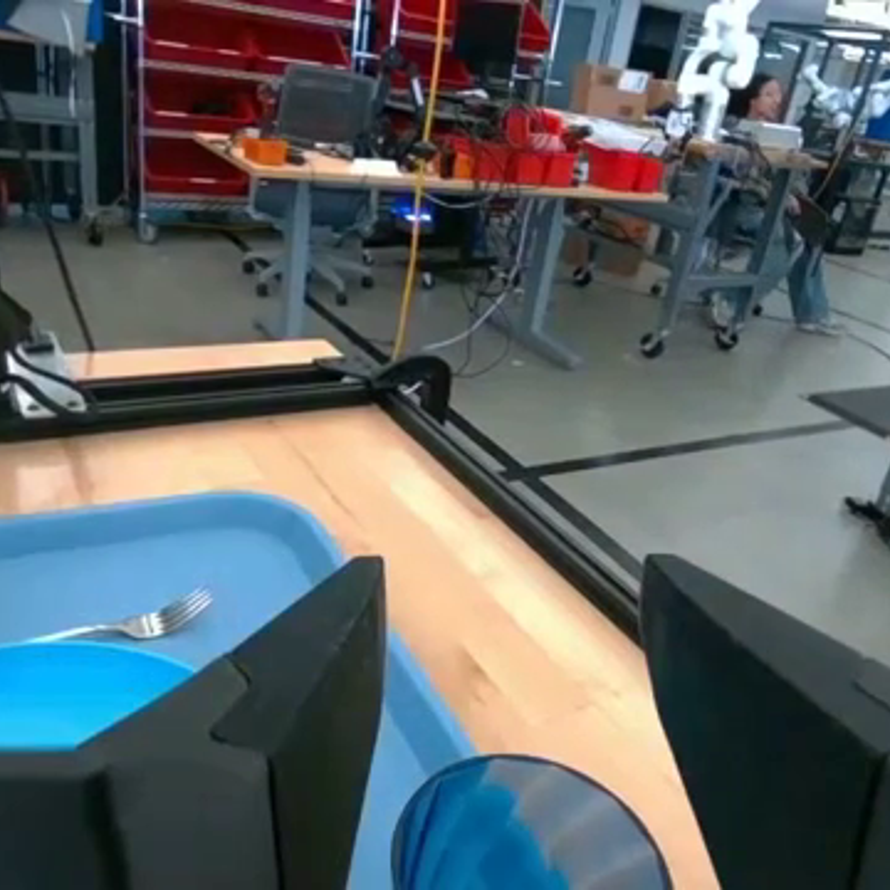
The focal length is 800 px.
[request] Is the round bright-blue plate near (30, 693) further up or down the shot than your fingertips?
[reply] Down.
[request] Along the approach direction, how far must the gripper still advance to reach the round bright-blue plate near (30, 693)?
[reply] Roughly 236 millimetres.
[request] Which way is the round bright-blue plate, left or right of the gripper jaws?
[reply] Left.
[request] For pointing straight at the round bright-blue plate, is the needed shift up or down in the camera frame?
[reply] Down.
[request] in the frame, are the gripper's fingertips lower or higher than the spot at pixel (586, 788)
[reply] Higher.
